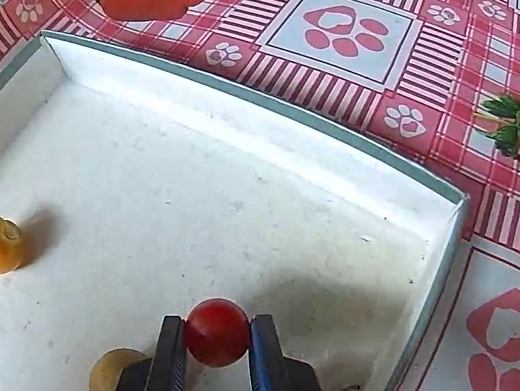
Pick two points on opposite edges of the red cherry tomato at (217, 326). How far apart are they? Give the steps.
Physical size ≈ 2.1 cm
Edge pixels: (217, 298), (217, 367)
Size in the image = 367 - 298 = 69 px
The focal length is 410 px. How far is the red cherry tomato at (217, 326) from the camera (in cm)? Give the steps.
Distance = focal length · physical size / size in the image = 410 · 2.1 / 69 = 12.5 cm
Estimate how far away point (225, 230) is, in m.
0.160
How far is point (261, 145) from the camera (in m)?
0.166
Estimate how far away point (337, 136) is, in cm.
13.6
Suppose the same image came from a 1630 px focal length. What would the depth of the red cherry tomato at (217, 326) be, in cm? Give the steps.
Distance = focal length · physical size / size in the image = 1630 · 2.1 / 69 = 49.6 cm
